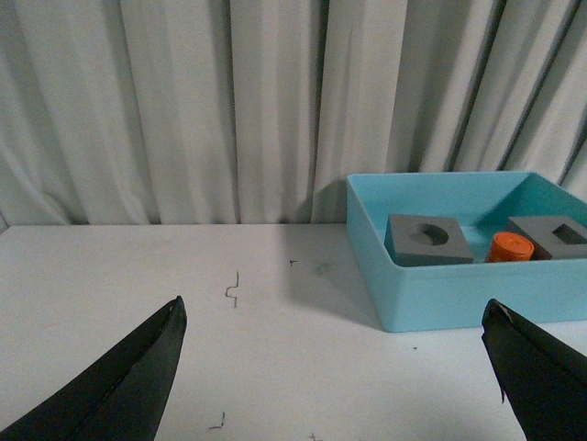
Which of the point at (264, 363) and the point at (12, 163) is the camera farther from?

The point at (12, 163)

Measure the point at (205, 197) to the point at (12, 163), straight line. Roughly is fine.

278 mm

Going by depth from the camera, is the point at (243, 365) the nearer one relative to the point at (205, 197)? Write 1 for yes and 0 for no.

1

Give the 3D distance separating the point at (243, 365) and the point at (554, 234). Roughly is fine.

420 mm

What's the range from the camera to the point at (60, 231)? Roughly is fine.

593 mm

From the viewpoint of this shot, is the point at (571, 180) under 800 mm away? Write 1 for yes and 0 for no.

1

distance from camera to the point at (554, 234)? Roughly is fine.

468 mm

Q: distance between the point at (60, 231) and the point at (264, 363)? Roughly is fine.

428 mm

